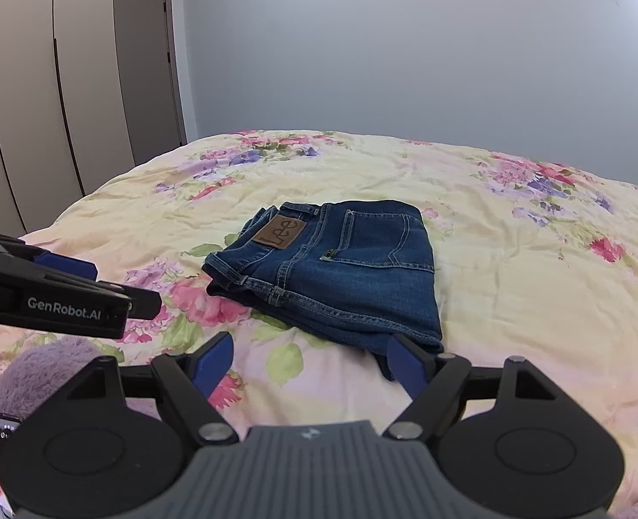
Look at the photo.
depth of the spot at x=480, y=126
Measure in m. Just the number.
1.704
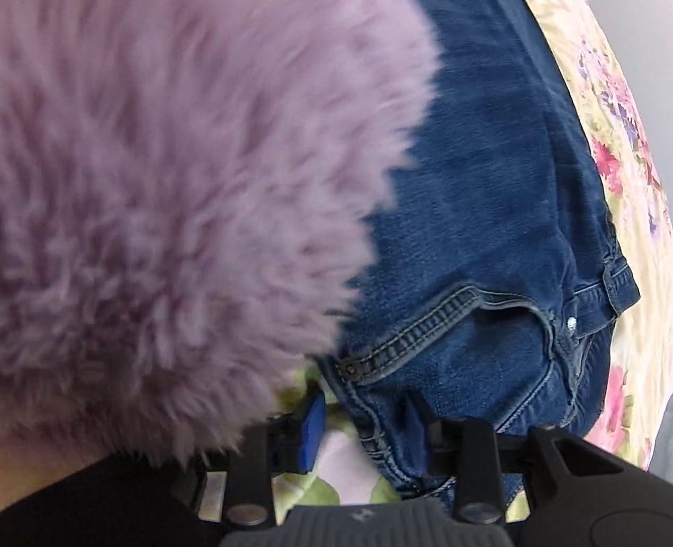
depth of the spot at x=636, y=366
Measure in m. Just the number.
0.374
